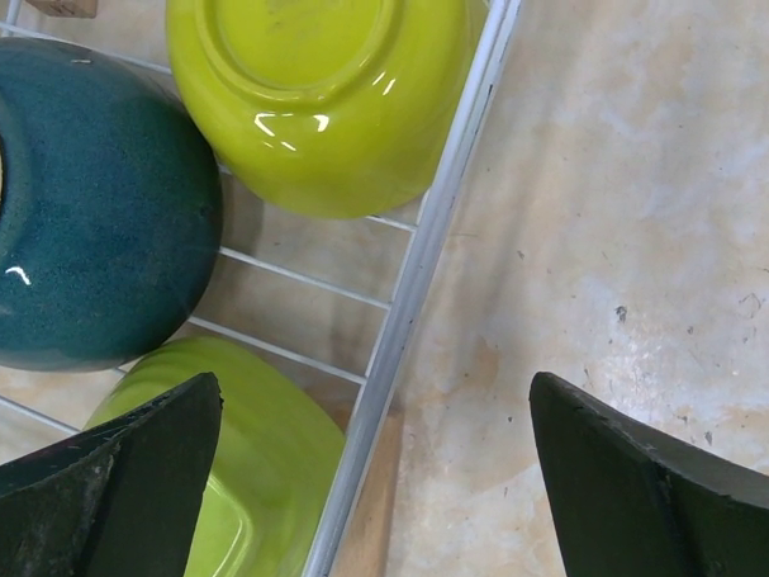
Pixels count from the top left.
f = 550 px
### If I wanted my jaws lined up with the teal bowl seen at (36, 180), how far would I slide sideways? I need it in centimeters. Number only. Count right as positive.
-10

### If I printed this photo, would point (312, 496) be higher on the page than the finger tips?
no

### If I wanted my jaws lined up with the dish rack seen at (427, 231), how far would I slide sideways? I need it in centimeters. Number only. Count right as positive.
2

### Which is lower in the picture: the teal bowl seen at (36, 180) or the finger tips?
the finger tips

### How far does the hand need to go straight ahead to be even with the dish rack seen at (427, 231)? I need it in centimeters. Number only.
7

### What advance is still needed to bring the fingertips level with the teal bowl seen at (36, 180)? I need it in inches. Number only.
2

